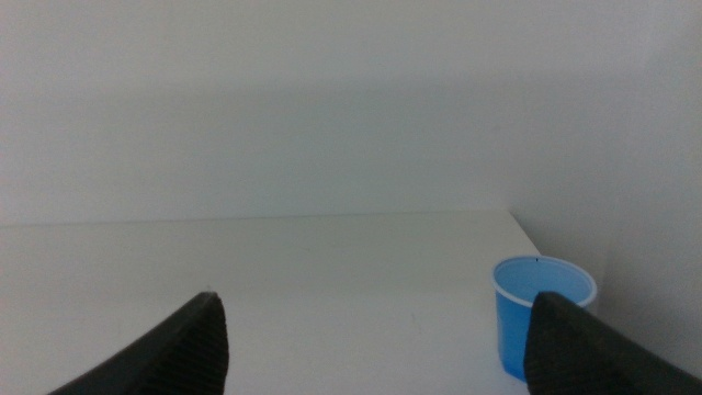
Give the depth of the surface at x=444, y=303 relative to the camera. Tell me briefly.

46.4 centimetres from the camera.

Is the surface at x=364, y=303 less than 100 centimetres from the camera? (Y/N)

Y.

Is the surface at x=683, y=259 in excess of 100 centimetres from the lens? (Y/N)

N.

At what distance from the camera does the surface at x=672, y=172 appear? Answer in a sentence.

It's 53.8 centimetres away.

Work out how far the surface at x=490, y=63 is from the surface at x=444, y=303. Tell me briefly.

Approximately 29.1 centimetres.

